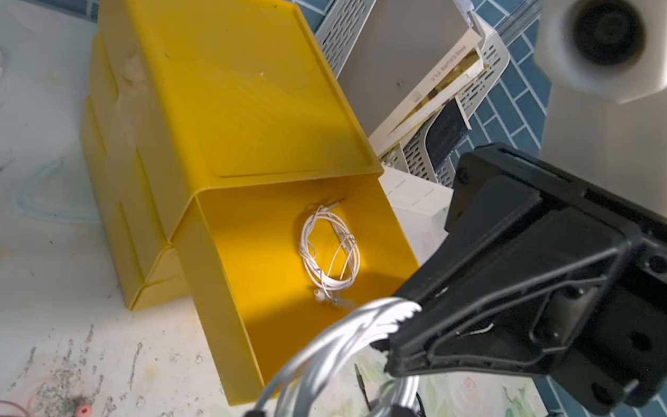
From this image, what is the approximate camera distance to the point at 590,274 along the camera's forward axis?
0.396ft

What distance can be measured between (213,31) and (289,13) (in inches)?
4.23

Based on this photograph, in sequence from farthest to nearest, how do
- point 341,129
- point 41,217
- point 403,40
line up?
1. point 403,40
2. point 41,217
3. point 341,129

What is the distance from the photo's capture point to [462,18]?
0.44 meters

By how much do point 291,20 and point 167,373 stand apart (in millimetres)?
349

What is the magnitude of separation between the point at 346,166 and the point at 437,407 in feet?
1.40

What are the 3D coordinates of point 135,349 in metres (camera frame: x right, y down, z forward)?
(-0.194, 0.129, 0.344)

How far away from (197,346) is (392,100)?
40.0 centimetres

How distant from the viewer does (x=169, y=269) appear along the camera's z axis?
29.6 cm

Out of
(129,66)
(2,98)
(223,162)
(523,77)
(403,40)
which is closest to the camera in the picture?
(223,162)

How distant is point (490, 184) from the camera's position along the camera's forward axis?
0.14 metres

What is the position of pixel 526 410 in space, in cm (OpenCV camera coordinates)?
(36.7, 35.9, 67.5)

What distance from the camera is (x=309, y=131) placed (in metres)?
0.29

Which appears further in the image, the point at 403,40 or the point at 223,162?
the point at 403,40

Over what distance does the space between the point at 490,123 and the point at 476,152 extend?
2.521 ft

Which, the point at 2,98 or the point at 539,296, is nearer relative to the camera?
the point at 539,296

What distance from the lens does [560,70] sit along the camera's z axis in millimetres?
109

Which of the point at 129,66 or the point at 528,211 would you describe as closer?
the point at 528,211

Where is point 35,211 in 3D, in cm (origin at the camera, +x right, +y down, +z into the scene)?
(-29.4, 0.3, 34.5)

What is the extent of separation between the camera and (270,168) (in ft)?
0.79

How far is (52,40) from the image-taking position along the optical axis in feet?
1.44

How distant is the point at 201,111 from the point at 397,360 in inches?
7.38

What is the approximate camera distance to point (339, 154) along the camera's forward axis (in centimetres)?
29.7
